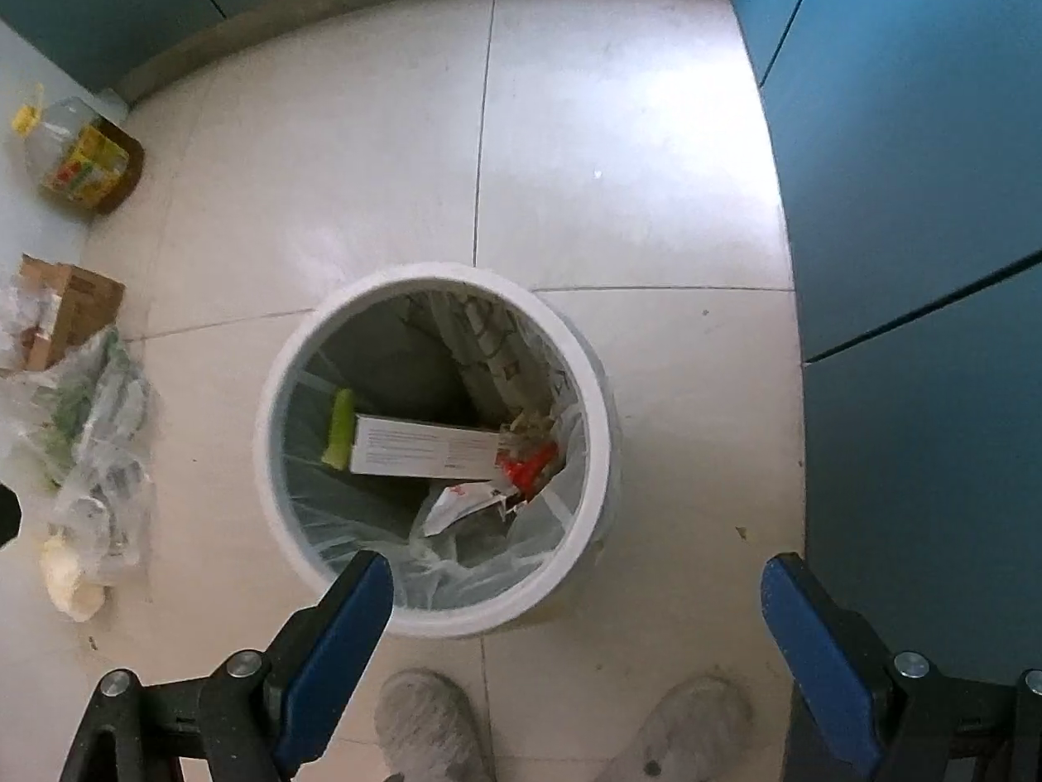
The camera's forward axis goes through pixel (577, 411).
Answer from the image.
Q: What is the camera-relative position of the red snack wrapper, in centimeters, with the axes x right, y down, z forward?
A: (-4.0, 4.3, 43.2)
